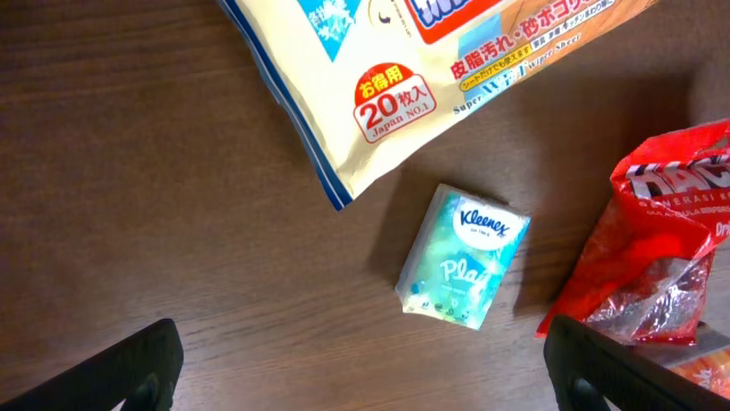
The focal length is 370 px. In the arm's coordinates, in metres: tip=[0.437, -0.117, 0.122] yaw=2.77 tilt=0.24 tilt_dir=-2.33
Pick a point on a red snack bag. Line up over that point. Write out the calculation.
Red snack bag: pixel (632, 292)
Where the gripper would land: (344, 212)
Offset right in the image ≈ 0.156 m
Offset up in the image ≈ -0.036 m
Image right, in the arm's axes = (cos(yaw), sin(yaw)) = (cos(2.77), sin(2.77)) = (-0.932, 0.363)
Image up, in the arm's axes = (-sin(yaw), cos(yaw)) = (-0.363, -0.932)
Move = offset right × image right + offset up × image up = 0.156 × (-0.932, 0.363) + (-0.036) × (-0.363, -0.932) = (-0.132, 0.090) m
New position = tip + move = (0.437, -0.117) + (-0.132, 0.090) = (0.305, -0.027) m
Distance to move = √((-0.132)² + 0.090²) = 0.160 m
Already lined up (within 0.02 m)? 0.160 ≥ 0.02, so no
